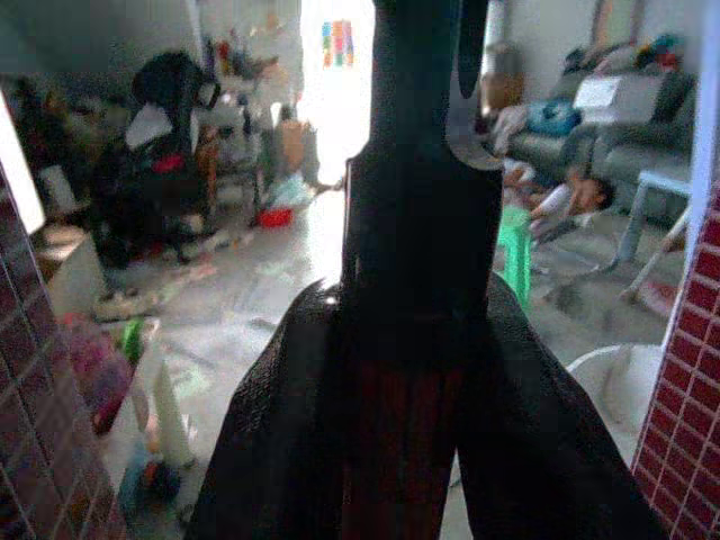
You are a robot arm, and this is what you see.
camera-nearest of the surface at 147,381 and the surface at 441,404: surface at 441,404
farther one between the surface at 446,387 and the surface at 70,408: surface at 70,408
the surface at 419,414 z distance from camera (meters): 0.073
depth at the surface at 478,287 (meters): 0.067
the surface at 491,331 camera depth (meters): 0.074
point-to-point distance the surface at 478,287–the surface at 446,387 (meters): 0.017
